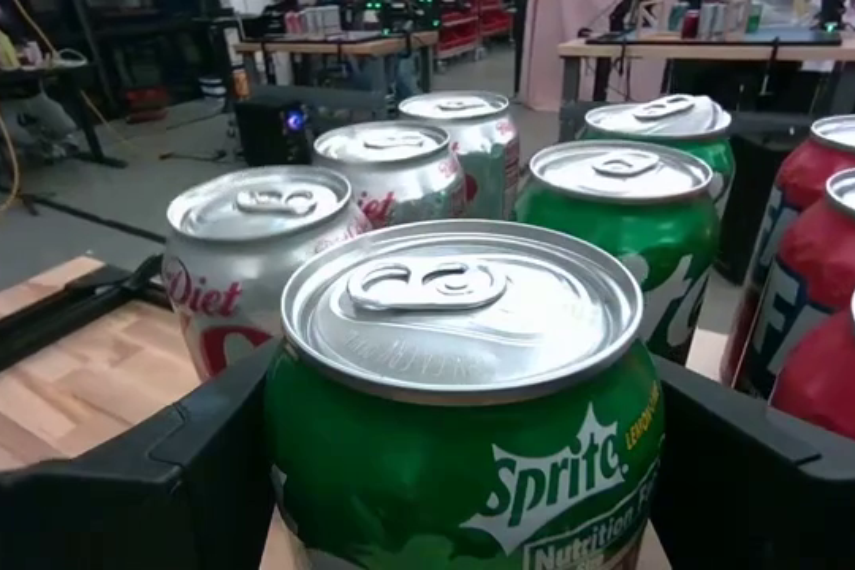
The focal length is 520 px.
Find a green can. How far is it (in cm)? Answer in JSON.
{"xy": [466, 414], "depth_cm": 6.4}
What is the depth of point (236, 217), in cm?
14.7
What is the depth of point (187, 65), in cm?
493.1
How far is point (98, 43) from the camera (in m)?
4.38
